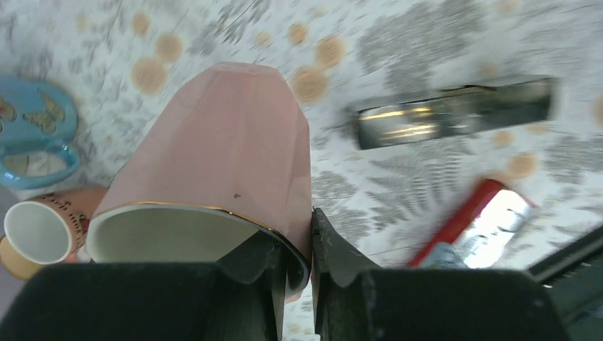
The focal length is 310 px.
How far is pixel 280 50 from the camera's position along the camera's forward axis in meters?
0.330

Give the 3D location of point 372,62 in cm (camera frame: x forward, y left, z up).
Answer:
(32.7, -7.4, 12.0)

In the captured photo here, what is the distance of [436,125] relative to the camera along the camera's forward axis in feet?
0.957

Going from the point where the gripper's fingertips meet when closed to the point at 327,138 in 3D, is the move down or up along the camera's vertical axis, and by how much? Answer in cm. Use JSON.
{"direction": "up", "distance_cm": 5.9}

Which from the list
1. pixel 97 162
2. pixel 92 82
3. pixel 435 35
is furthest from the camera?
pixel 97 162

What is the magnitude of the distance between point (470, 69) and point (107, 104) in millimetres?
411

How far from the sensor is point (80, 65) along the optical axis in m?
0.348

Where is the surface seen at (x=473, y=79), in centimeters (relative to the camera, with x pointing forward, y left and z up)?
(32.3, -18.2, 10.1)

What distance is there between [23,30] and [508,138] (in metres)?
0.557

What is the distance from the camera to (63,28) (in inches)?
13.36

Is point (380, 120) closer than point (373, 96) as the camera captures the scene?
Yes

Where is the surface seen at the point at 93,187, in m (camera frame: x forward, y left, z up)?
(0.367, 0.254, -0.016)

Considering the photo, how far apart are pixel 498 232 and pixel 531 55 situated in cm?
18.8

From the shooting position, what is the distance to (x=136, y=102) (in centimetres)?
35.3

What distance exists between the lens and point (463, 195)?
35.3cm

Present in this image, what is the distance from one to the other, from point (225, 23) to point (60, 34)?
19.1 centimetres

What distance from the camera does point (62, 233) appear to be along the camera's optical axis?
31.6cm

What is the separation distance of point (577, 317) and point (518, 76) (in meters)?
0.310

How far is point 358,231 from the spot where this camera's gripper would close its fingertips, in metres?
0.239

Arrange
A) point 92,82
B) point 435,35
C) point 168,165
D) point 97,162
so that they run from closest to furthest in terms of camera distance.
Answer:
point 168,165, point 435,35, point 92,82, point 97,162

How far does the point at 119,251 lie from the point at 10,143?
10.39 inches

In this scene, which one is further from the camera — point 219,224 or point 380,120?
point 380,120

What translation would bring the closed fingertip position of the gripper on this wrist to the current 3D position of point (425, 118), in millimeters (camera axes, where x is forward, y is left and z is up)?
(142, -119, 72)

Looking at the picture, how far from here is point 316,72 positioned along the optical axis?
0.333m

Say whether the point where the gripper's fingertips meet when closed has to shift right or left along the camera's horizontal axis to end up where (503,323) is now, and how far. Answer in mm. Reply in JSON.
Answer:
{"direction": "right", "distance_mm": 22}

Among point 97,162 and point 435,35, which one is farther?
point 97,162

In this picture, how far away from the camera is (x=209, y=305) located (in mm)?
37
